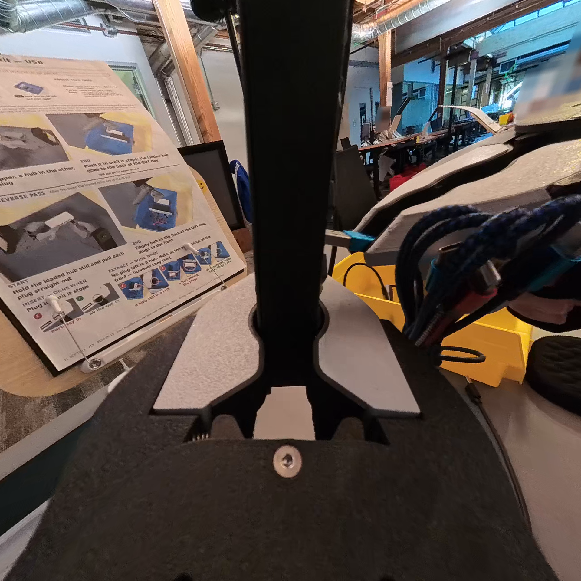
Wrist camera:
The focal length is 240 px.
closest between the spot at <532, 495> and the spot at <448, 128>: spot at <532, 495>
depth at the spot at <233, 409> (m): 0.067
sensor-to-spot at <141, 139> distance (m): 0.380
spatial distance the spot at <113, 38> to the spot at <92, 61> (m): 4.023
farther from camera (the spot at <92, 61> vs the spot at <477, 232>): spot at <92, 61>
